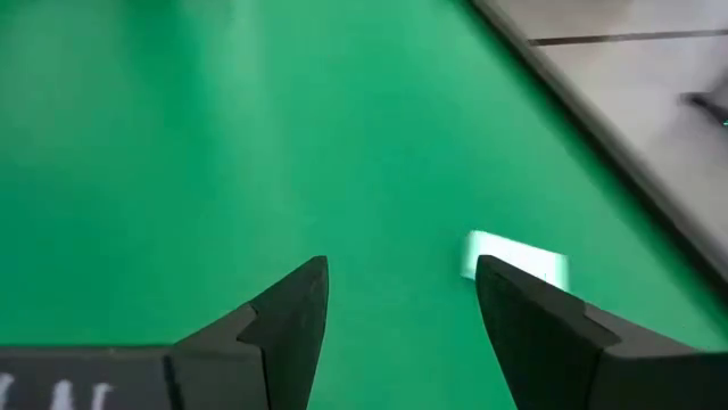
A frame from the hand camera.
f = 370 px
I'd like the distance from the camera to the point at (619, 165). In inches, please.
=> It's roughly 12.1 in from the lens.
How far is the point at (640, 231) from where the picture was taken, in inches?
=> 11.3 in, roughly.
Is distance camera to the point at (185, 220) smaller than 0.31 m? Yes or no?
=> yes
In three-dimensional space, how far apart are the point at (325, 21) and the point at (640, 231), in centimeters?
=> Close to 34.8 cm.
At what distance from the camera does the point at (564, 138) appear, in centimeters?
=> Around 33.7 cm.
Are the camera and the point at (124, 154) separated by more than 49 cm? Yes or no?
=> no
